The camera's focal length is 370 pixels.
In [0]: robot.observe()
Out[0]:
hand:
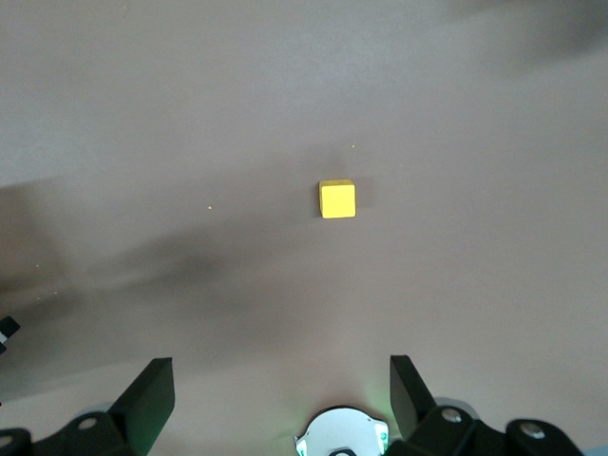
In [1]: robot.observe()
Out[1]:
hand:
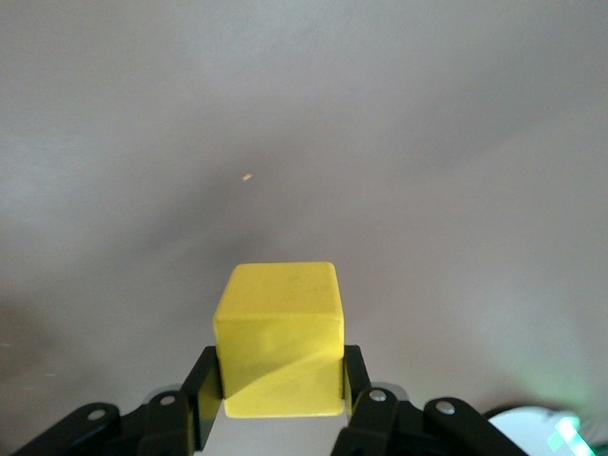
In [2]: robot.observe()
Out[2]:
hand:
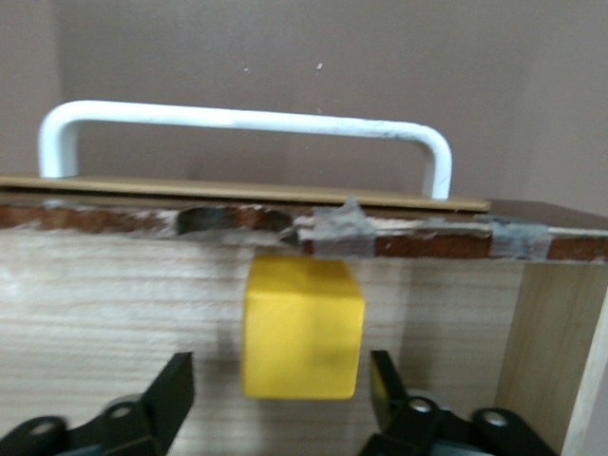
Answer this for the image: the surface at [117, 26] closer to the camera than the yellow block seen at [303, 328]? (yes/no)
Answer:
no
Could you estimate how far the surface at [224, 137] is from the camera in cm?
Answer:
28.4 centimeters
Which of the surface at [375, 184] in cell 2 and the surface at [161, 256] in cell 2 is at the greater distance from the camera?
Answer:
the surface at [375, 184] in cell 2
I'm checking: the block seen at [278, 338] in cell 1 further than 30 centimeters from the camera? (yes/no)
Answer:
no
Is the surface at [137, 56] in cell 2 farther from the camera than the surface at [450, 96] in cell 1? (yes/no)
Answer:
no
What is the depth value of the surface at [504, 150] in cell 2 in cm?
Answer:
30.2 centimeters
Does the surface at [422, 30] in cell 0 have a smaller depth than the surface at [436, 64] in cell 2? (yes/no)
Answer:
no
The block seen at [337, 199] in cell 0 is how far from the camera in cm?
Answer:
54.5 centimeters
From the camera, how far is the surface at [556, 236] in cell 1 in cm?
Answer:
39.4 centimeters
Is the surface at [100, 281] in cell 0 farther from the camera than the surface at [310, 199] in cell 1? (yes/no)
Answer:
yes
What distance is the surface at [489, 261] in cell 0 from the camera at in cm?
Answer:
63.9 centimeters
